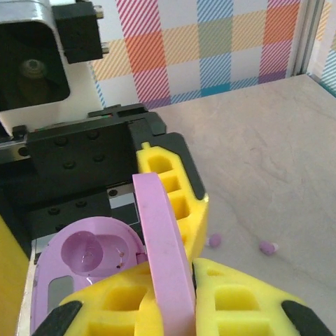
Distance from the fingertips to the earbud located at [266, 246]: 0.35 m.
